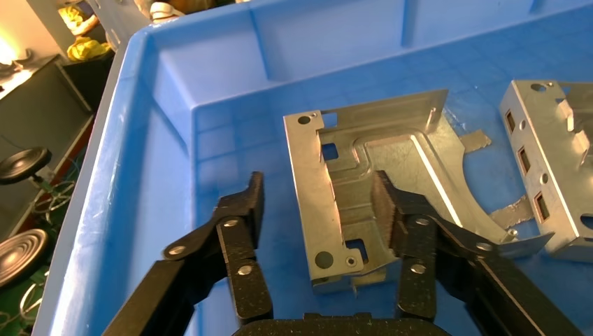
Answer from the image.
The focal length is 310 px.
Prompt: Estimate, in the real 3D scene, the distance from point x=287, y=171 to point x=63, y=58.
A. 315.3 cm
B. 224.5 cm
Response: B. 224.5 cm

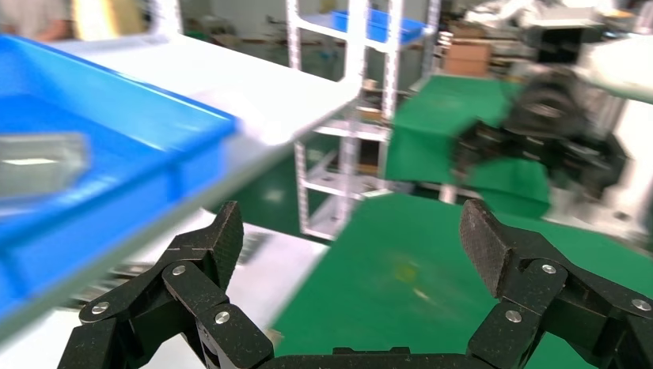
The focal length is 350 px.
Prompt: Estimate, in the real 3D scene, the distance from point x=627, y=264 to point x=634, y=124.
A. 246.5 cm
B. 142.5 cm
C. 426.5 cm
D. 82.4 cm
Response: B. 142.5 cm

